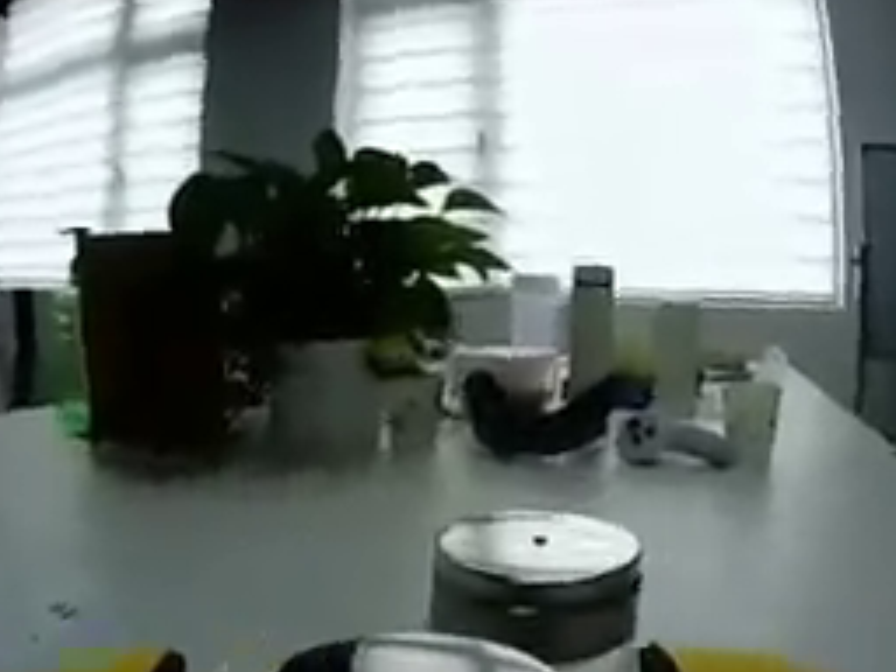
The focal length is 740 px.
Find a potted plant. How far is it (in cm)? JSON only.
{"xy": [337, 253], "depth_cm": 81.1}
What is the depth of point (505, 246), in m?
2.483
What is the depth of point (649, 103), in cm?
226.5
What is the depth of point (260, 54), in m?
2.797
